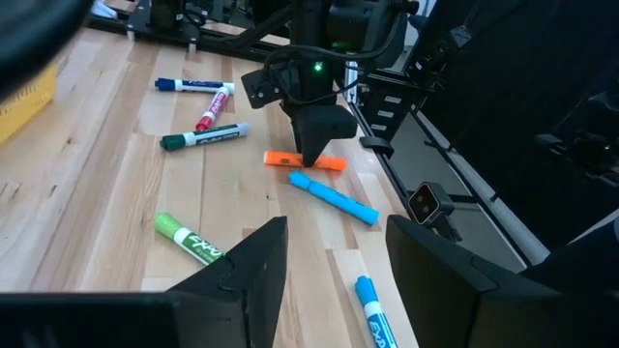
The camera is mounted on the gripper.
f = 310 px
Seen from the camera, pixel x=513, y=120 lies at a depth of 198.1 cm.
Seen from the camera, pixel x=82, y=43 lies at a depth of 51.1 cm.
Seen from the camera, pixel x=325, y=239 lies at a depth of 36.0 cm.
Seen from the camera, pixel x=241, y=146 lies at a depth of 43.9 cm.
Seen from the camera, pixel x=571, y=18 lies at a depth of 167.9 cm.
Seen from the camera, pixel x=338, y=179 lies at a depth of 45.0 cm.
